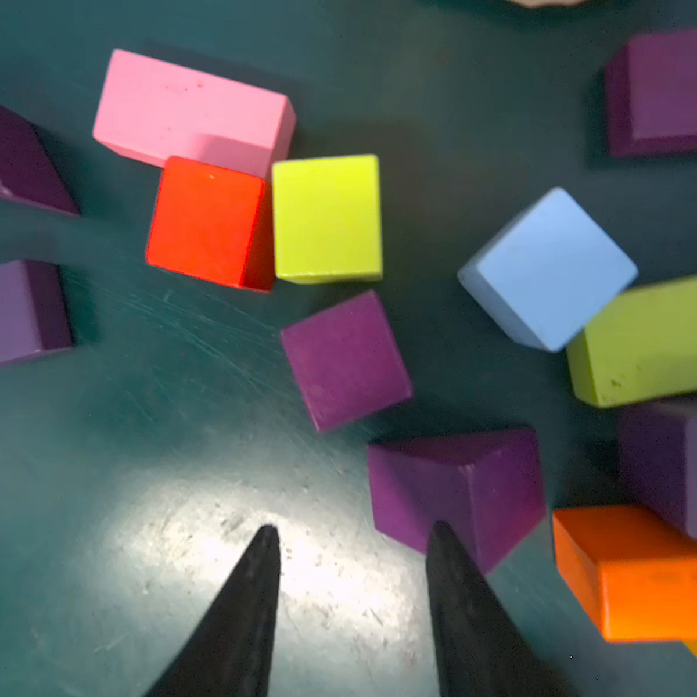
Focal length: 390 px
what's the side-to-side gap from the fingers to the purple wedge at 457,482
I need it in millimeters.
Roughly 30 millimeters right for the purple wedge at 457,482.
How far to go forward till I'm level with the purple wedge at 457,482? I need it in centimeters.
1.5 centimeters forward.
